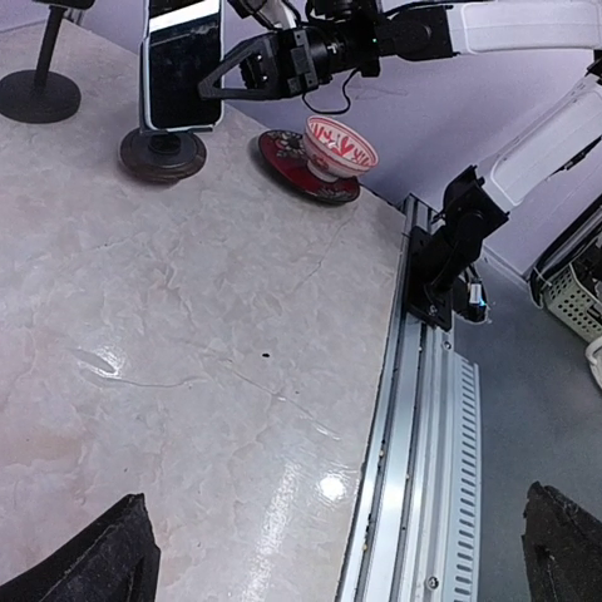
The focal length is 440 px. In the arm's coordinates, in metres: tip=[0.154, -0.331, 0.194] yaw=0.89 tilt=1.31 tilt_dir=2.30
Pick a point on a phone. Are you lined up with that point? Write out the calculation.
Phone: at (183, 50)
Where the gripper would land, going straight down: (176, 597)
Error right in the picture ≈ -0.130 m
Error up in the picture ≈ 0.371 m
Picture right, in the arm's axes = (cos(yaw), sin(yaw)) = (cos(0.89), sin(0.89)) = (0.629, 0.777)
Picture up, in the arm's axes = (-sin(yaw), cos(yaw)) = (-0.777, 0.629)
Move = error right × picture right + error up × picture up = -0.130 × (0.629, 0.777) + 0.371 × (-0.777, 0.629) = (-0.370, 0.132) m
Target = tip + move = (0.154, -0.331) + (-0.370, 0.132) = (-0.216, -0.199) m
Distance to move = √((-0.370)² + 0.132²) = 0.393 m
Lined up (within 0.02 m)? 0.393 ≥ 0.02, so no
